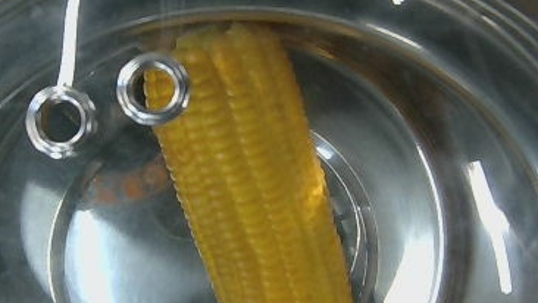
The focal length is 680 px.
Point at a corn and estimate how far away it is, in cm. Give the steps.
Pixel: (241, 162)
Endpoints: (186, 212), (322, 173)
Apparent size = sqrt((322 - 186)**2 + (212 - 173)**2) = 141 px
Physical size ~ 4.8 cm
Depth = focal length * physical size / apparent size = 680 * 4.8 / 141 = 23.1 cm
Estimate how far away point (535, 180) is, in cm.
19.8
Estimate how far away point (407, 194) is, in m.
0.262
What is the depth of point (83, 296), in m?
0.273
